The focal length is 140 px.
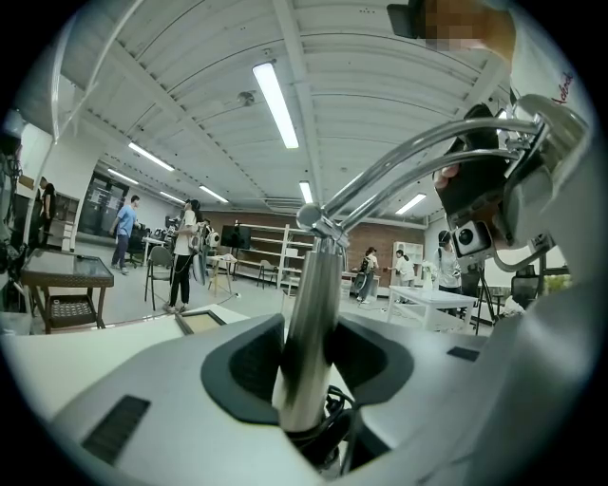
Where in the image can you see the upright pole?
(313, 285)

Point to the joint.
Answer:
[319, 219]

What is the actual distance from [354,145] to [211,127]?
2.431 metres

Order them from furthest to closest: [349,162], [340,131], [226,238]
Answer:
[226,238] → [349,162] → [340,131]

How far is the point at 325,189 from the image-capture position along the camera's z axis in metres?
3.674

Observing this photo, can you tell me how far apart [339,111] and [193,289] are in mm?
3823

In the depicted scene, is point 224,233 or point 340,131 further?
point 224,233

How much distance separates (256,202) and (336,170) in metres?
2.997

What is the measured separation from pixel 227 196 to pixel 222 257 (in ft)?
9.335

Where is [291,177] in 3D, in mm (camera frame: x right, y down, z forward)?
(-236, -1541, 3315)

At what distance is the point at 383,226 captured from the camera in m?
4.472

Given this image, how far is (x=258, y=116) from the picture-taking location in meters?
1.652

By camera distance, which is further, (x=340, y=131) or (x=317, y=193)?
(x=317, y=193)

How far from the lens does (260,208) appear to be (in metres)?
4.905

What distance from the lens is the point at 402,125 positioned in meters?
1.386

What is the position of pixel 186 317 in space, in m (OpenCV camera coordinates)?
(-0.322, 0.219, 0.311)

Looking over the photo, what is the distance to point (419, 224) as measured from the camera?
13.310 feet

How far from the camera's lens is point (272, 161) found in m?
2.787

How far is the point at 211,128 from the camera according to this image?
1.836 metres

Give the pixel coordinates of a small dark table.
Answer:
[58, 275]
